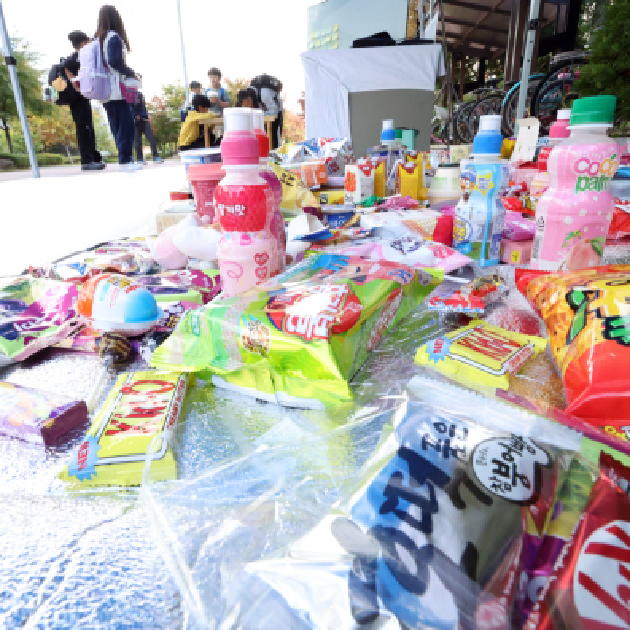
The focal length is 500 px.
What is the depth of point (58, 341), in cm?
103.5
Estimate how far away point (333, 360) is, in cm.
81.6
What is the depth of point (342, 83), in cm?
419.0
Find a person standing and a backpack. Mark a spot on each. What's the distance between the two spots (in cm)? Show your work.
Person standing: pixel (118, 83), depth ≈ 468.9 cm
Backpack: pixel (94, 73), depth ≈ 447.1 cm
Gap across the image ≈ 13.5 cm
Depth gap = 468.9 - 447.1 = 21.8 cm
Distance = √(gap across the image² + depth gap²) = √(13.5² + 21.8²) = 25.6 cm
